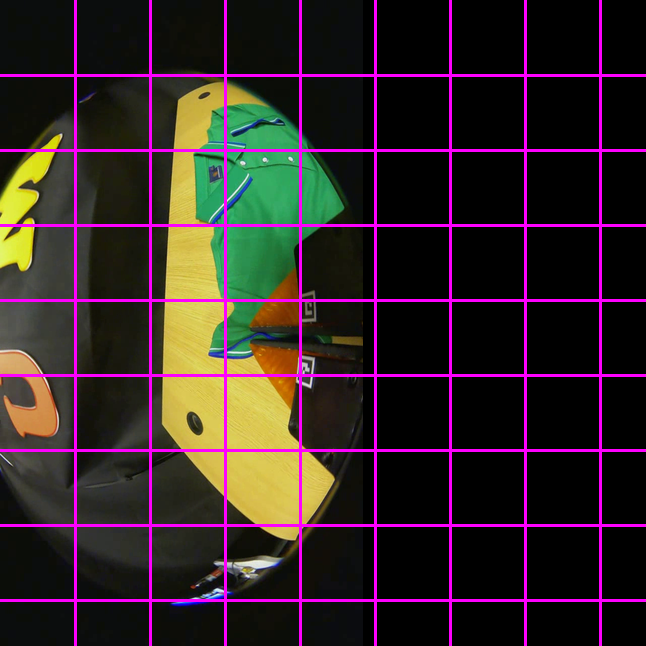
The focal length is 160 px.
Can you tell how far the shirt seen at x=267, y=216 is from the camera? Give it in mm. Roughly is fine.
approximately 120 millimetres
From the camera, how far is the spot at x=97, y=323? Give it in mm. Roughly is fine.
approximately 264 millimetres
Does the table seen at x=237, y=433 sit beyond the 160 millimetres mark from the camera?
yep
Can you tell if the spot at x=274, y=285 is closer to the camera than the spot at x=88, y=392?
yep
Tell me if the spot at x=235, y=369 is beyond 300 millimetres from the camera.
nope
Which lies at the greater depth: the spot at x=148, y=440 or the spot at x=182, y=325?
the spot at x=148, y=440
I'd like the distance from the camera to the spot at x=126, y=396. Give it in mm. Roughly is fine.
approximately 354 millimetres
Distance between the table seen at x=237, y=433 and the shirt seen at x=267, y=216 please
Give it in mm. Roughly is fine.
approximately 302 millimetres
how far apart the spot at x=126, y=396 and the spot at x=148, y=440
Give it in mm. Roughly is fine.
approximately 226 millimetres
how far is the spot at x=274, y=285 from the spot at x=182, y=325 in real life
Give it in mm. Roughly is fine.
approximately 187 millimetres
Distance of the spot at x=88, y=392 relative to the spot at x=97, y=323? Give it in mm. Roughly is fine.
approximately 164 millimetres
